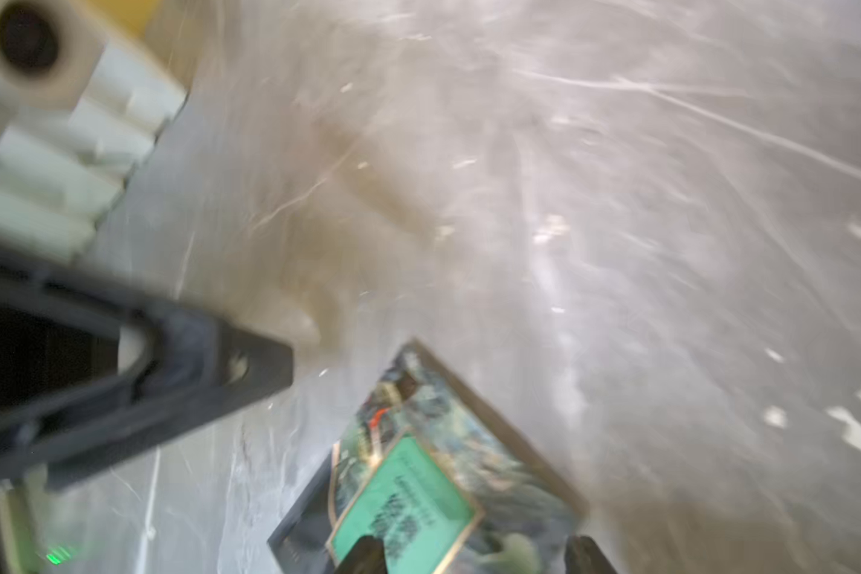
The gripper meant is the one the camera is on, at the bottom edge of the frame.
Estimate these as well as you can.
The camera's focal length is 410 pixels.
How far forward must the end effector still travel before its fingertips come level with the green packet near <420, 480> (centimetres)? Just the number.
4.0
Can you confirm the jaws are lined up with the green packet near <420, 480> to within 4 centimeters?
Yes.
